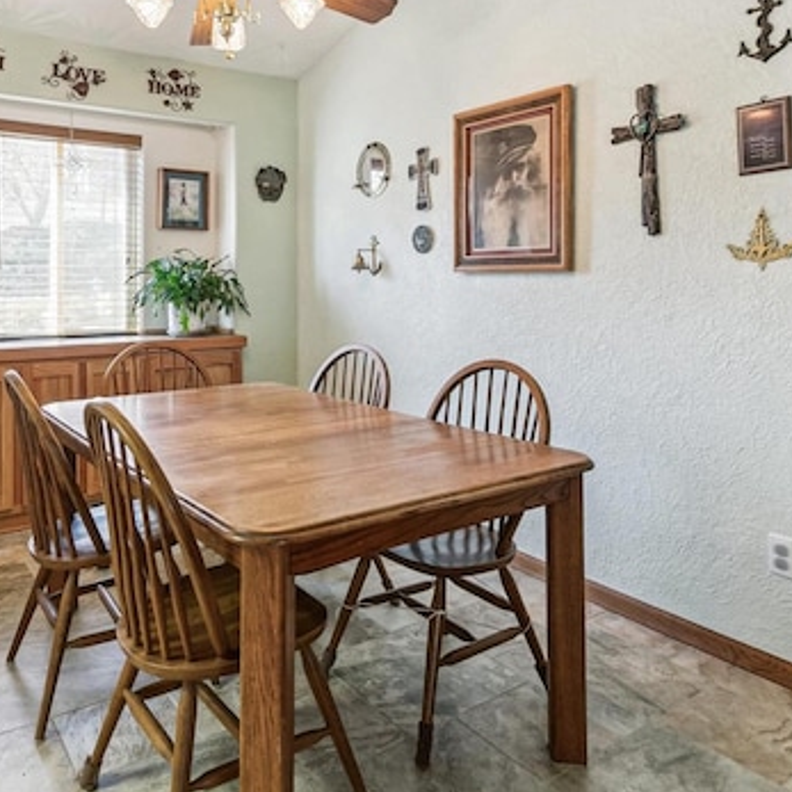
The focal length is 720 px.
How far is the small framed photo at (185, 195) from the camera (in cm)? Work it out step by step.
Edges: (185, 169), (185, 230)
Actual size: about 35.3 cm
Apparent size = 230 - 169 = 61 px
Distance from the camera = focal length * actual size / apparent size = 720 * 35.3 / 61 = 416.7 cm
